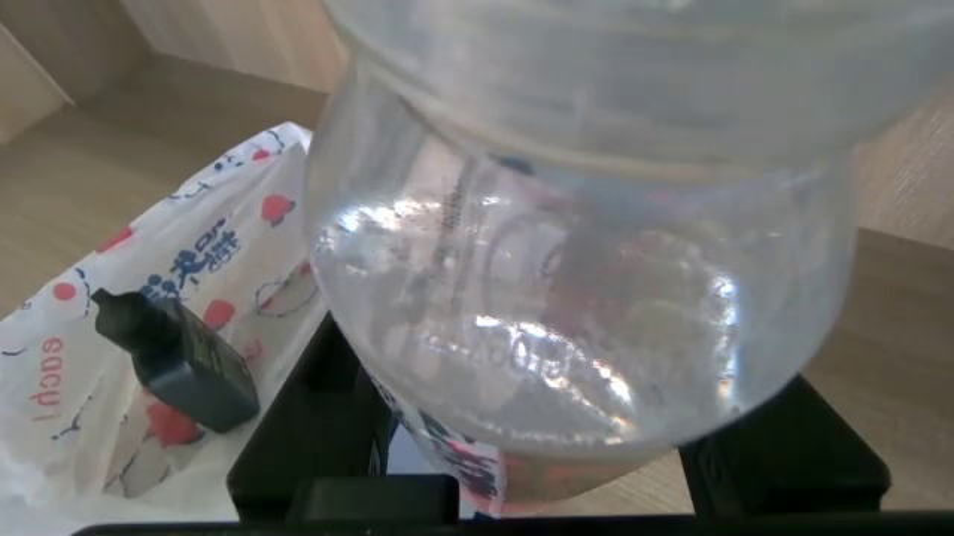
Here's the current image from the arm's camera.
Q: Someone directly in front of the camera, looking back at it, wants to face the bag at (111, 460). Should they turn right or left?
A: right
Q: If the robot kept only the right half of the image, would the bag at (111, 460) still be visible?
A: no
